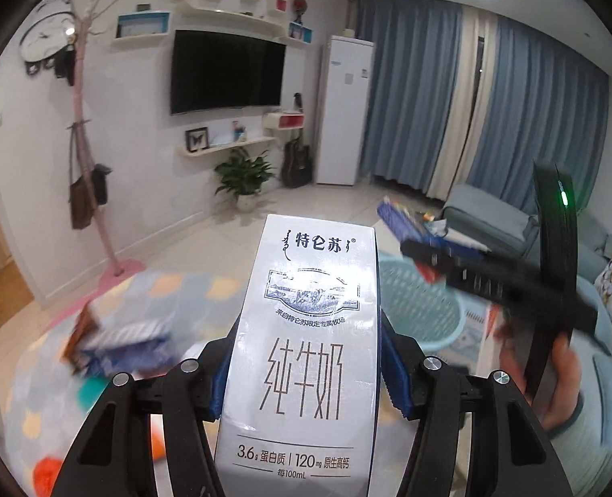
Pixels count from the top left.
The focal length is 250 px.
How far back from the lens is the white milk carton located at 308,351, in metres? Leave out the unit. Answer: 0.09
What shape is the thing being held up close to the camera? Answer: It is a tall rectangular box.
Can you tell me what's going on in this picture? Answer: A black gripper holds up a carton with Chinese writing in a home-like room, while a hand on the right holds another black gripper gripping a blurry box.
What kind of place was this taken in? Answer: a living room
